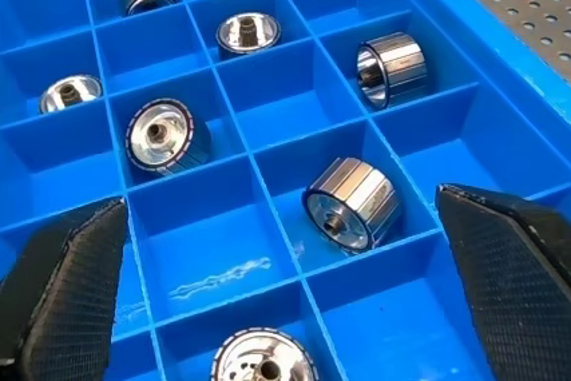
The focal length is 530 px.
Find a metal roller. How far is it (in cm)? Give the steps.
Position in the image: (353, 205)
Endpoints: (322, 173), (385, 235)
Apparent span = √((385 - 322)² + (235 - 173)²) = 88 px
Real span ≈ 3.3 cm
Distance from the camera = focal length · real span / apparent span = 530 · 3.3 / 88 = 19.9 cm
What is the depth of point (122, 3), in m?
0.304
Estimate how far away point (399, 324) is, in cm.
19.2
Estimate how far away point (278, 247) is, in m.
0.201
